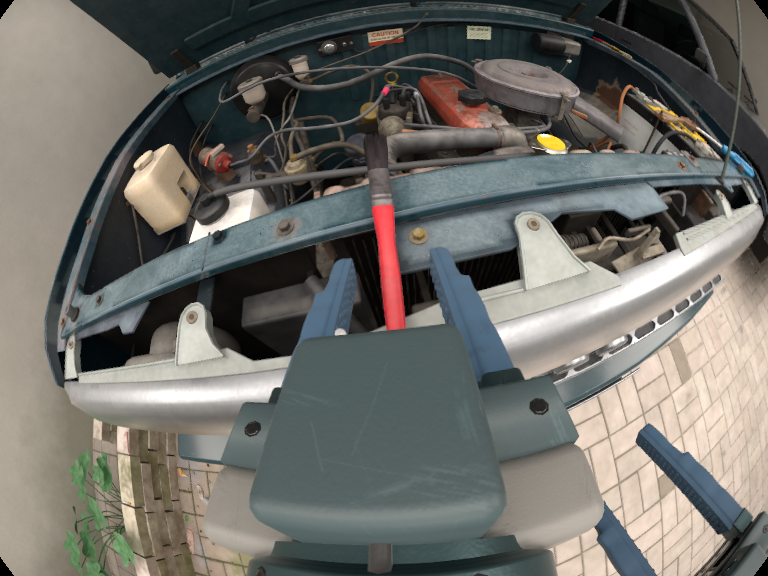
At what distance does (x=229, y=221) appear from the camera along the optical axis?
0.988ft

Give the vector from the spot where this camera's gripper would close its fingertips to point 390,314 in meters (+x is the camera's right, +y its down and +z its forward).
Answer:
(-0.001, 0.031, 0.023)

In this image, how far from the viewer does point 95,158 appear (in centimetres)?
127.1

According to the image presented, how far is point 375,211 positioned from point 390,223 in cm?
1.6

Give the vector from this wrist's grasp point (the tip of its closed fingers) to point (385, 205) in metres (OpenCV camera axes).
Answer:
(-0.004, -0.050, 0.044)

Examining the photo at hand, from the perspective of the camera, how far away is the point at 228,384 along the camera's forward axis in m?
0.196

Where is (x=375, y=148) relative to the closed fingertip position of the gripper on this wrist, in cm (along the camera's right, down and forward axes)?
(-1.3, -11.1, 6.3)

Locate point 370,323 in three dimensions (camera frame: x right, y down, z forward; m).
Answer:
(-0.016, 0.042, 0.332)

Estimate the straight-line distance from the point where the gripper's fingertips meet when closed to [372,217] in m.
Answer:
0.074

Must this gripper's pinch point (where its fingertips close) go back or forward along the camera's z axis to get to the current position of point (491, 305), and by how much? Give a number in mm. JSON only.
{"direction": "forward", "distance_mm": 33}

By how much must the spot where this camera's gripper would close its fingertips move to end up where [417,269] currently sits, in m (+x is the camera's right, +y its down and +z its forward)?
(0.021, -0.001, 0.046)

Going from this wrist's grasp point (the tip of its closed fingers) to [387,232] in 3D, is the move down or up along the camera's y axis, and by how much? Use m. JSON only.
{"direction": "up", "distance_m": 0.028}

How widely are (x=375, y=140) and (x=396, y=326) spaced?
16.6 centimetres

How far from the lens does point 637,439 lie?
0.112 m

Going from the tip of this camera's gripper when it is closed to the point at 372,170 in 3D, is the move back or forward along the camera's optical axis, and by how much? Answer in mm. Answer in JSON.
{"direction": "forward", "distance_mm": 54}

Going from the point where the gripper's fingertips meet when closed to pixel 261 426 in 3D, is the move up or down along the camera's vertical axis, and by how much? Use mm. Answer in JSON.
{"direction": "down", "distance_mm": 47}

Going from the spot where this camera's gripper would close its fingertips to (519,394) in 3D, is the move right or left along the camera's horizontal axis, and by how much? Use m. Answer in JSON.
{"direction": "right", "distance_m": 0.026}

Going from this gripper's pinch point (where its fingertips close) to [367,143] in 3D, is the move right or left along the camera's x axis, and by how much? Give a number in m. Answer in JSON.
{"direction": "left", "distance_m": 0.020}

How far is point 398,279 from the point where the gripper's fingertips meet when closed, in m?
0.031
